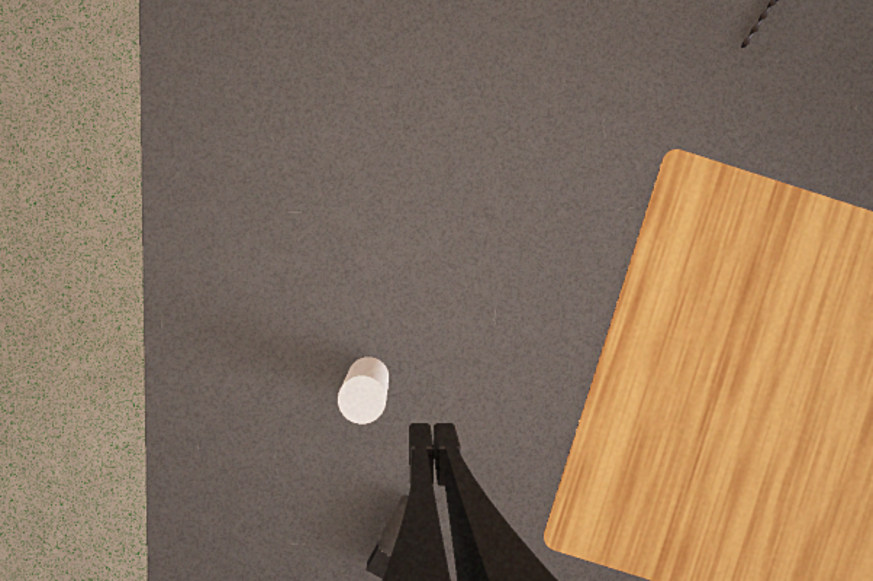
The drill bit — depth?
It's roughly 318 mm from the lens.
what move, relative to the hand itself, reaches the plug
19 mm to the left, 127 mm down and 141 mm forward to reach the plug.
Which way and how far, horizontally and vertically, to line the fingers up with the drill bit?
Just 241 mm to the right and 227 mm up.
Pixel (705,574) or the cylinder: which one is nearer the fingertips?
closer: the cylinder
